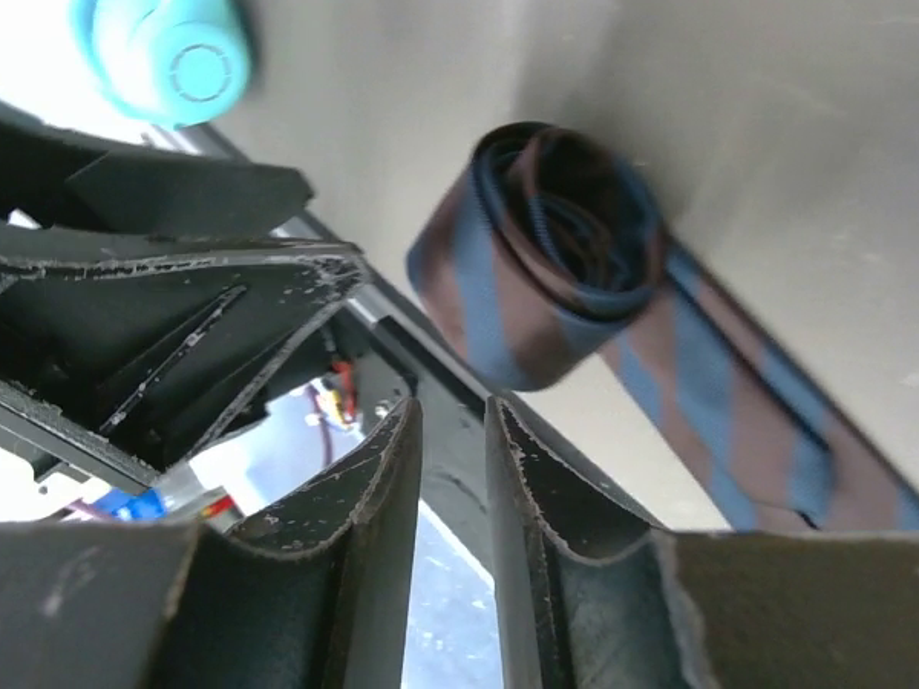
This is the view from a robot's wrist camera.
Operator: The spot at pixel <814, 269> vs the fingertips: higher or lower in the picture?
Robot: higher
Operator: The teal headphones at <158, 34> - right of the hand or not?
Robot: no
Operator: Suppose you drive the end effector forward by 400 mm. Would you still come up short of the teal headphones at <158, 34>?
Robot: no
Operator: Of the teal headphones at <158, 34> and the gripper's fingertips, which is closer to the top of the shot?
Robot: the teal headphones at <158, 34>
